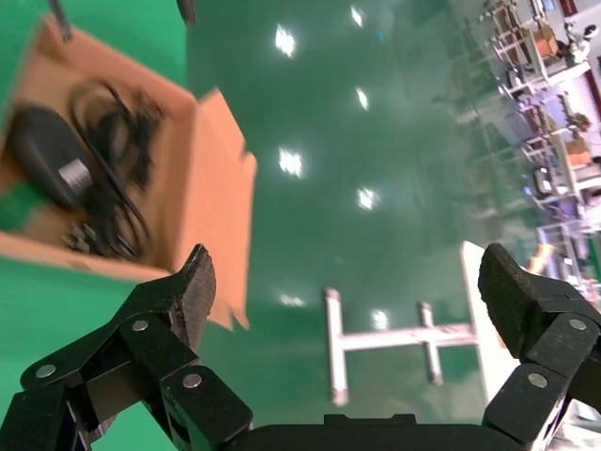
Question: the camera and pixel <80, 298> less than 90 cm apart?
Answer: yes

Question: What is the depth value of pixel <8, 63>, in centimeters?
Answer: around 43.7 cm

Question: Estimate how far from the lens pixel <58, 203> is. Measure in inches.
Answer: around 17.1 in

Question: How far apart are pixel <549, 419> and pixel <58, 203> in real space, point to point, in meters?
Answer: around 0.473 m

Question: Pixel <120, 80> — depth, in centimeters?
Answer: around 49.6 cm

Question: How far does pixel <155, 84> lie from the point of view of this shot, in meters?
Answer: around 0.505 m

